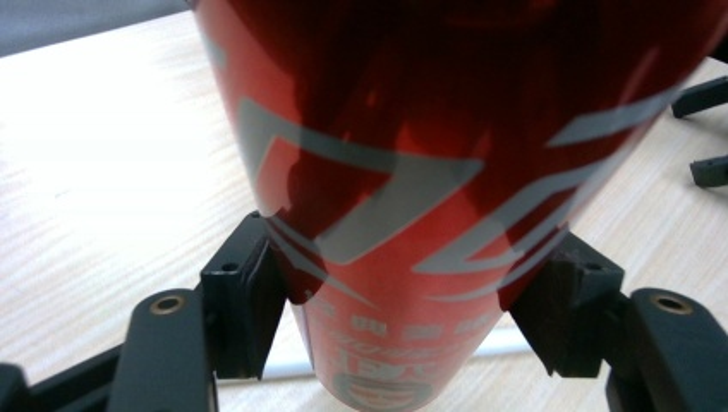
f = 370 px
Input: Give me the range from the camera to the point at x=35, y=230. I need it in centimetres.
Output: 22.5 centimetres
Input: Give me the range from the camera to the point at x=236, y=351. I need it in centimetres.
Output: 7.3 centimetres
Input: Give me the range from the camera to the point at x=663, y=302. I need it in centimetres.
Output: 6.5 centimetres
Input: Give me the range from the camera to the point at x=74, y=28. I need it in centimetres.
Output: 157.8 centimetres
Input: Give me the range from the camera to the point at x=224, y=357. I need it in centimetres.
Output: 7.4 centimetres
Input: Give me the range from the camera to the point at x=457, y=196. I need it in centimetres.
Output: 4.4 centimetres
